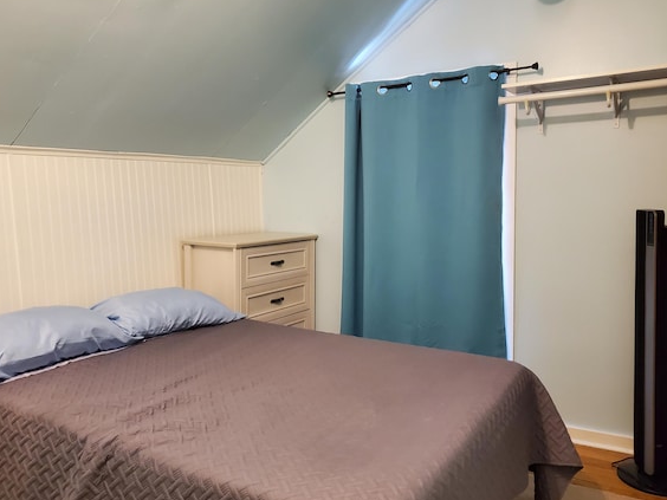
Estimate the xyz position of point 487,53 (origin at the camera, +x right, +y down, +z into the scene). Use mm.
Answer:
(786, -1000, 2999)

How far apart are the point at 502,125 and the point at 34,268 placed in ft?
7.50

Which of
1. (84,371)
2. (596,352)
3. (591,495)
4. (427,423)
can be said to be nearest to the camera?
(427,423)

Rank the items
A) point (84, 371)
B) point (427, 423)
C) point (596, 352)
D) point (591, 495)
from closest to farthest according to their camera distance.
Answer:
point (427, 423), point (84, 371), point (591, 495), point (596, 352)

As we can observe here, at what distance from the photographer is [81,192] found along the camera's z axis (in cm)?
263

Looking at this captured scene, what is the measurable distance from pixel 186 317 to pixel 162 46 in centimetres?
115

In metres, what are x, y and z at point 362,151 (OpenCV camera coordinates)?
(0.16, -0.56, 3.31)

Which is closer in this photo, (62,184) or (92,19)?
(92,19)

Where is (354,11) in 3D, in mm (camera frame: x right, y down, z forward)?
(101, -1182, 2895)

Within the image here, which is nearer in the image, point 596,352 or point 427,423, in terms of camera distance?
point 427,423

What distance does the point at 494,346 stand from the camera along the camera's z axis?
9.78 feet

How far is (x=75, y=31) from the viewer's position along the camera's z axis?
6.66 feet

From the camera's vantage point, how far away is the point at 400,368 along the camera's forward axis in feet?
6.84

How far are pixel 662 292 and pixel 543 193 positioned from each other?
743mm

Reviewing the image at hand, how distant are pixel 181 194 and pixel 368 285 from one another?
3.78ft

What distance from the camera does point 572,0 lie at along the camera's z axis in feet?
9.12

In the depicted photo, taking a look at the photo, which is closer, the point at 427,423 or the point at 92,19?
the point at 427,423

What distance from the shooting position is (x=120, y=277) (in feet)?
9.28

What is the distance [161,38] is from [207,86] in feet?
1.52

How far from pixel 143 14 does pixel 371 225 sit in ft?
5.30

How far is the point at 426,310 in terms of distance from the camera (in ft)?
10.3

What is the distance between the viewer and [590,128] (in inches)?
109

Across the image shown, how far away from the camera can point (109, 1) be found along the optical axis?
2.00 metres
